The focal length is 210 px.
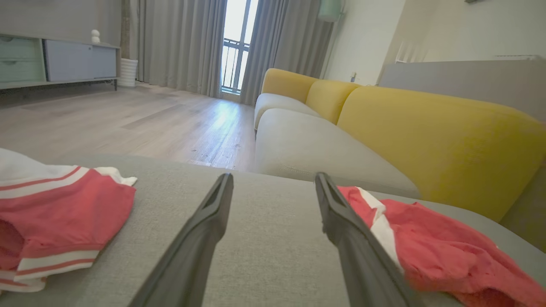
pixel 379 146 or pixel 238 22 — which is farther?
pixel 238 22

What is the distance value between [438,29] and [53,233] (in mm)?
2269

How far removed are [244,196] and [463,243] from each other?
337 millimetres

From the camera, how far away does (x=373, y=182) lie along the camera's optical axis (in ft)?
2.246

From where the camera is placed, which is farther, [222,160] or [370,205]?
[222,160]

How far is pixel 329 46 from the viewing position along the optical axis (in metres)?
3.304

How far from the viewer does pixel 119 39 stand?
266.5cm

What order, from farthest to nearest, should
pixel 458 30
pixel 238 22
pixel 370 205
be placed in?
pixel 238 22
pixel 458 30
pixel 370 205

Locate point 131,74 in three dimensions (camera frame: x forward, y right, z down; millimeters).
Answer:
(2689, -1871, -1162)

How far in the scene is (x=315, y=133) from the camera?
1023mm

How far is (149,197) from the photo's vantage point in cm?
30.4

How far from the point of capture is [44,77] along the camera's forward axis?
1525 millimetres

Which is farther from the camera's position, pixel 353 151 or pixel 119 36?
pixel 119 36

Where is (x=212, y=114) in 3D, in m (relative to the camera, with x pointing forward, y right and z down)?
(2.447, -0.709, -0.568)

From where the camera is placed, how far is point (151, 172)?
14.70 inches

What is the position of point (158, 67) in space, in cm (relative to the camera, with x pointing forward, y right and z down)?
(334.3, -186.0, -156.1)

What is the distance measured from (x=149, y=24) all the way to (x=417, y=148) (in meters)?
3.959

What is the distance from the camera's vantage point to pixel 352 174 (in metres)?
0.687

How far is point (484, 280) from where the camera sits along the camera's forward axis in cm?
22.9

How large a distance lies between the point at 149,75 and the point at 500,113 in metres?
4.091

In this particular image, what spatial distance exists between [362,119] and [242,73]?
2.819 meters

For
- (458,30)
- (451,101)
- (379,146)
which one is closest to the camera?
(451,101)

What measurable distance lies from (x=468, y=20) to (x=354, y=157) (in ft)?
4.690
